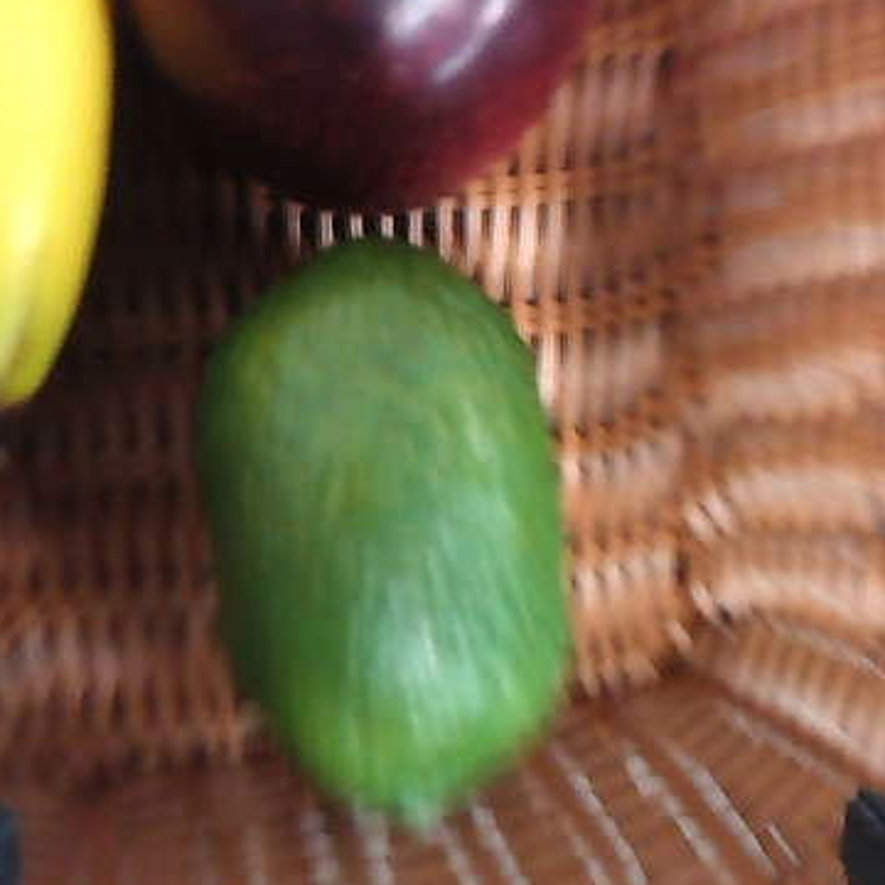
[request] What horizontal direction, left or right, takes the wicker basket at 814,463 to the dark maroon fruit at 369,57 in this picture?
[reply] left
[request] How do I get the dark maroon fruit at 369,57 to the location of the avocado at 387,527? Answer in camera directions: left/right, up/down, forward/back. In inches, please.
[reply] right by 0.1 inches, down by 2.4 inches and forward by 0.3 inches
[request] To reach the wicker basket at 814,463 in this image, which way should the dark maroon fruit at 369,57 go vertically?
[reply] down
